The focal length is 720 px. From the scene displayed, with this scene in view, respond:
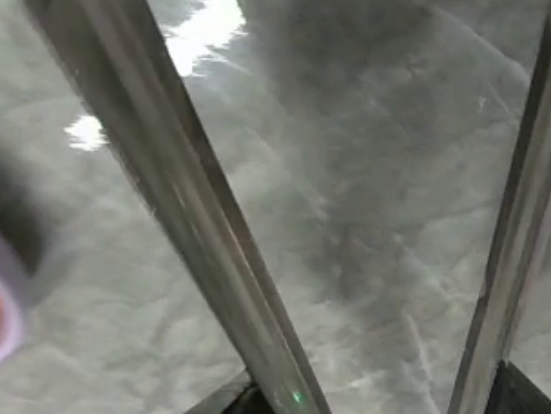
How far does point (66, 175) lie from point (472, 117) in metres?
0.073

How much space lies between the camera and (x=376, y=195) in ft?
0.428

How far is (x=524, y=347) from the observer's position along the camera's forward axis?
16.4 cm

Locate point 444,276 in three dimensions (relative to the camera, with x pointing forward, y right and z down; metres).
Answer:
(0.147, 0.036, 0.015)

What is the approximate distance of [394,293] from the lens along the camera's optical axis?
0.504 ft

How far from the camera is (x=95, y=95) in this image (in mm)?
111

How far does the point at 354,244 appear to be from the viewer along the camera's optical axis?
0.467ft

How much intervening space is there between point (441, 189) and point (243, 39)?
0.044m

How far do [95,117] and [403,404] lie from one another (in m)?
0.121

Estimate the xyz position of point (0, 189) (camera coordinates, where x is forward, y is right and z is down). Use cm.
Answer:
(14.4, -5.0, -0.3)

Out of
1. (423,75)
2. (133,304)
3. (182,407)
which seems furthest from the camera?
(182,407)

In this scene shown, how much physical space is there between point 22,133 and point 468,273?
0.087 m

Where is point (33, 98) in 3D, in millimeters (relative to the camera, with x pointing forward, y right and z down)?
(125, -38, -17)

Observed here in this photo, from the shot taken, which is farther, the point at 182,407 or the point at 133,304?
the point at 182,407

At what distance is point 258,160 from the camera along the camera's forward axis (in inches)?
5.05

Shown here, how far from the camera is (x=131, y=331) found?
0.179 metres

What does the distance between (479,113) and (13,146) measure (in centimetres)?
8.0

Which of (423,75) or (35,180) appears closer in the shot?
(423,75)

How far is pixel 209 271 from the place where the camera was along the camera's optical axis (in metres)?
0.130

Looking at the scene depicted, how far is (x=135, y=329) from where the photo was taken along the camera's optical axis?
0.178 metres

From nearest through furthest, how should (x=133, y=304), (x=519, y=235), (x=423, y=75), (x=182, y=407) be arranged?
1. (x=423, y=75)
2. (x=519, y=235)
3. (x=133, y=304)
4. (x=182, y=407)

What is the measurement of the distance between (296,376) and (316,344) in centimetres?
2.3
